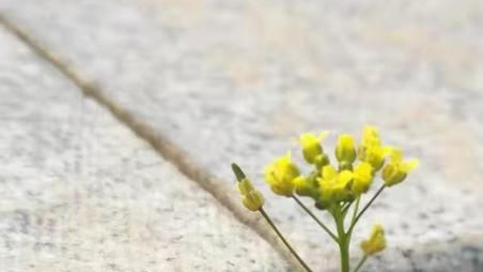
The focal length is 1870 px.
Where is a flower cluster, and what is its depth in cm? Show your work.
Pixel: (339, 175)
Opposite edges: (266, 179), (414, 160)
Apparent size = √((414 - 266)² + (179 - 160)²) = 149 px
Physical size ≈ 2.6 cm
Distance from the camera = focal length · physical size / apparent size = 1870 · 2.6 / 149 = 32.6 cm
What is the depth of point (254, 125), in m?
0.427
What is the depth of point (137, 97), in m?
0.432
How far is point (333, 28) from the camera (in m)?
0.507
